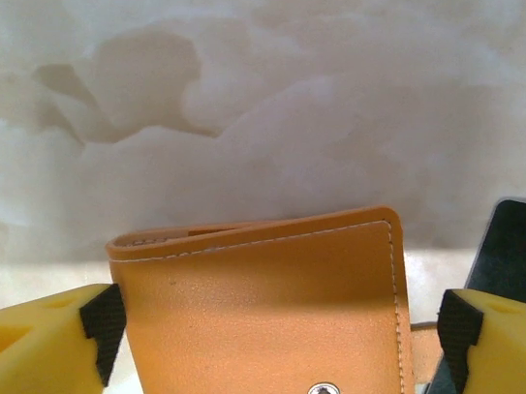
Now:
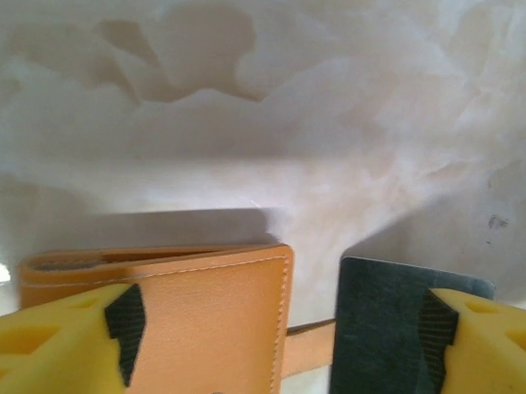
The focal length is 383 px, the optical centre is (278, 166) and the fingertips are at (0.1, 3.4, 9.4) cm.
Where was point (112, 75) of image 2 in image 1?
[55, 119]
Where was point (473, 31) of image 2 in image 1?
out of view
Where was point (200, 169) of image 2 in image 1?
[154, 212]
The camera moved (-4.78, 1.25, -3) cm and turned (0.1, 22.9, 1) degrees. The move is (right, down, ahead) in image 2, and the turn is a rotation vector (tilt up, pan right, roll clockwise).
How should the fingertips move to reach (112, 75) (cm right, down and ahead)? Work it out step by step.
Same point in image 1: (55, 119)
Lens distortion: small
Without the rotation = (55, 119) rotated by (-0.1, -22.9, -1) degrees = (-234, 107)
Parallax in x = -234 − 112 = -346 px
Pixels from centre = -234 − 278 = -512 px
Depth = (focal length × move right − pixels from centre × move ahead) ÷ parallax = (383 × (-4.78) − (-512) × (-3)) ÷ (-346) = (-1830.74 − 1536) ÷ (-346) = -3366.74 ÷ (-346) = 9.7 cm
Right of the camera = (x − centre x) × depth ÷ focal length = (112 − 278) × 9.7 ÷ 383 = -4.2 cm
Down from the camera = (y − centre y) × depth ÷ focal length = (75 − 166) × 9.7 ÷ 383 = -2.3 cm
From the fingertips = (right, down, depth) − fingertips = (-4.2, -2.3, 9.7) − (0.1, 3.4, 9.4) = (-4.3, -5.7, 0.3) cm
Is that point where the fingertips would close? no
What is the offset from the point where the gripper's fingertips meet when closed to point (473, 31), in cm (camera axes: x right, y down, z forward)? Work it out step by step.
Same point in image 1: out of view, so can't triangulate
Depth by eye ≈ 14.2 cm
Right of the camera = (x − centre x) × depth ÷ focal length = (473 − 278) × 14.2 ÷ 383 = 7.2 cm
Down from the camera = (y − centre y) × depth ÷ focal length = (31 − 166) × 14.2 ÷ 383 = -5.0 cm
From the fingertips = (right, down, depth) − fingertips = (7.2, -5.0, 14.2) − (0.1, 3.4, 9.4) = (7.1, -8.4, 4.8) cm
Is that point where the fingertips would close? no
